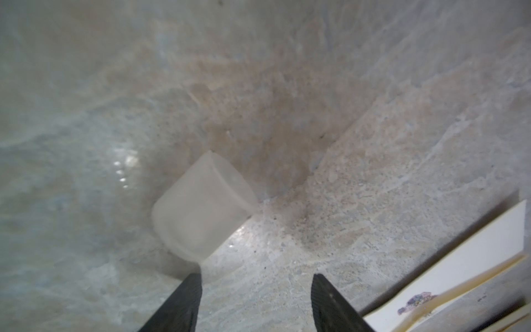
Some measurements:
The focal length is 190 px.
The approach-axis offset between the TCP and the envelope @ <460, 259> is 1.9 in.
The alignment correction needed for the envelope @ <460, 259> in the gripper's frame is 6.8 in right and 1.6 in down.
